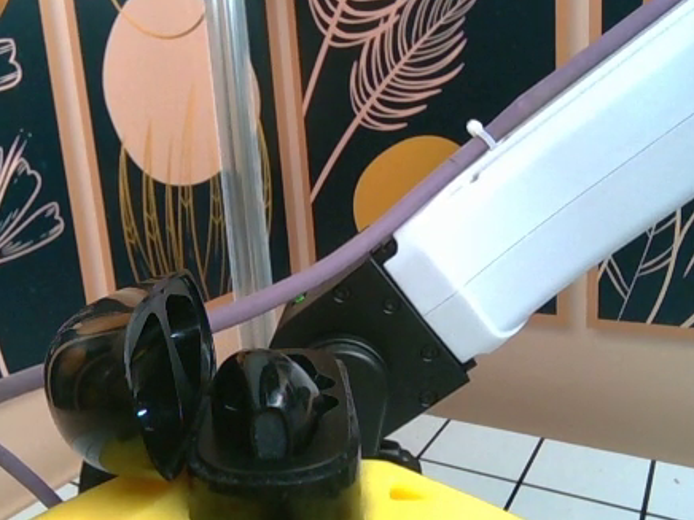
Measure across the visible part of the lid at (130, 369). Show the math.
True size ≈ 2.5 cm
Edges: (109, 297), (163, 478)
Apparent size = √((163 - 109)² + (478 - 297)²) = 189 px
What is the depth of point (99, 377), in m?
0.072
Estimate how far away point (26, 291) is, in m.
0.640
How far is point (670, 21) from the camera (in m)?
0.203
